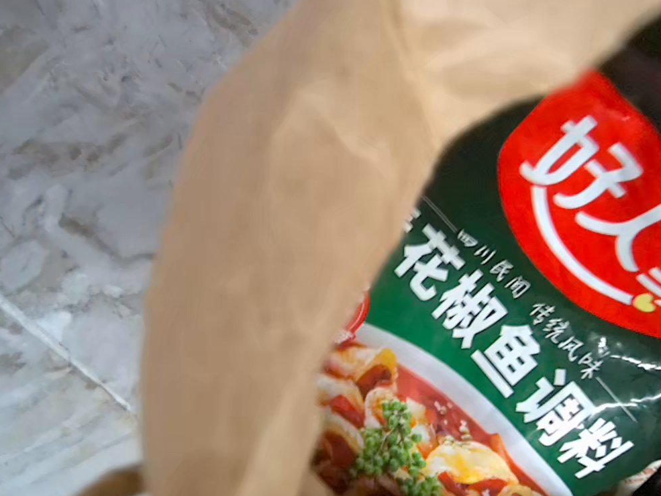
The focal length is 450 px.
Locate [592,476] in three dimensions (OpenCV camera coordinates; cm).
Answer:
(9.4, 7.6, 14.4)

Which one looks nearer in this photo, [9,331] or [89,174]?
[9,331]

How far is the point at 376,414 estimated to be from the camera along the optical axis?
15.7 cm

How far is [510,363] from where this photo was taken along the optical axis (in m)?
0.15

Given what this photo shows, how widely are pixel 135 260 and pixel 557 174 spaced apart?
278 mm

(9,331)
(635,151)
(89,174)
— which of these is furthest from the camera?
(89,174)

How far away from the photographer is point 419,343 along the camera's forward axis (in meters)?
0.16

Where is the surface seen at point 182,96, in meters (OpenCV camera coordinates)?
(-0.109, -0.102, 0.368)

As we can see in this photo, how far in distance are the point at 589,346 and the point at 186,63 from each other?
0.34 metres

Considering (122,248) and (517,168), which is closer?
(517,168)

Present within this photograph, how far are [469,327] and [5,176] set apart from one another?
1.007ft

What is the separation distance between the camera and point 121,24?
1.196 ft

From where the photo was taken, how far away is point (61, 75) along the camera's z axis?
34.2cm

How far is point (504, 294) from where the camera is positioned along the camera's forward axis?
0.15m

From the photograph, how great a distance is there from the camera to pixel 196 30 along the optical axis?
384 mm

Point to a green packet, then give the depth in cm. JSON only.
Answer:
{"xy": [537, 331], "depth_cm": 15.0}

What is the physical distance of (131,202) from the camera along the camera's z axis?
13.25 inches

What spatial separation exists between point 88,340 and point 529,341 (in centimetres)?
27.7
